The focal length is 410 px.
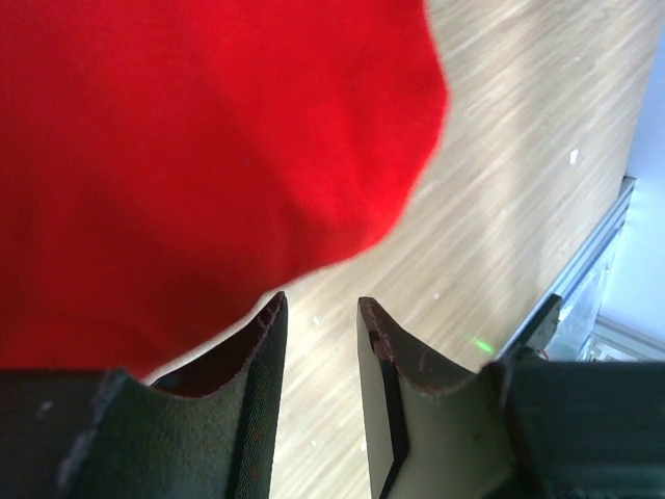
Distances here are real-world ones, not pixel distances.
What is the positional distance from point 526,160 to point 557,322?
267 mm

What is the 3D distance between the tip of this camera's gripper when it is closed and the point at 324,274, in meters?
0.028

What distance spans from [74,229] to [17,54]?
36mm

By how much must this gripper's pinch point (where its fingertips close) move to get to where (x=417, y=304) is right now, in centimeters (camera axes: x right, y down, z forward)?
(5.3, 1.3, 9.3)

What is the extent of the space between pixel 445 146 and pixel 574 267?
0.351 meters

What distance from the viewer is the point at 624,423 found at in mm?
31

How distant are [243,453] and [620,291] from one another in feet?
2.408

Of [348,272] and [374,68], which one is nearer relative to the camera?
[374,68]

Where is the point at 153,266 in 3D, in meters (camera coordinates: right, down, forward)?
(-0.046, 0.004, 0.103)

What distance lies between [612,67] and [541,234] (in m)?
0.142

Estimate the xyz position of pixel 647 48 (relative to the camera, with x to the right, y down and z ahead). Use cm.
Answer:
(28.3, -18.3, 36.4)

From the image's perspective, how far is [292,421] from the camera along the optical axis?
0.199 meters

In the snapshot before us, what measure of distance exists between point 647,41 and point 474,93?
27.9 centimetres

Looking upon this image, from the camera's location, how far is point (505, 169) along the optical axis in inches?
10.14

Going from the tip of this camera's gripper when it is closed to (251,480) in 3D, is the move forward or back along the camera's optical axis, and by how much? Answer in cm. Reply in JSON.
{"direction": "back", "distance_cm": 7.3}

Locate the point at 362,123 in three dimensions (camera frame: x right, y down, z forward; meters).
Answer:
(0.008, -0.035, 0.111)

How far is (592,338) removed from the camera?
712 mm

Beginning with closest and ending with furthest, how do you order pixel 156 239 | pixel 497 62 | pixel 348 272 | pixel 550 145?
1. pixel 156 239
2. pixel 348 272
3. pixel 497 62
4. pixel 550 145

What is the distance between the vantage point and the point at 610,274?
62.0 centimetres

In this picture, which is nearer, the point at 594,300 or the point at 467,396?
the point at 467,396

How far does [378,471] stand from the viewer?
3.61 inches

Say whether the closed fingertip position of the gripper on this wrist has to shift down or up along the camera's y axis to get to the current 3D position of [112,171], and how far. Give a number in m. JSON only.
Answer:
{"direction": "up", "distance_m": 0.037}

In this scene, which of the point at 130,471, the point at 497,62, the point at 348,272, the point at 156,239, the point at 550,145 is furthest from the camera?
the point at 550,145

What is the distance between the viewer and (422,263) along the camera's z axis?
0.750 ft

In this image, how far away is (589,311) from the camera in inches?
23.92

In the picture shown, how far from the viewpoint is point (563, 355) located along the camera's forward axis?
595mm
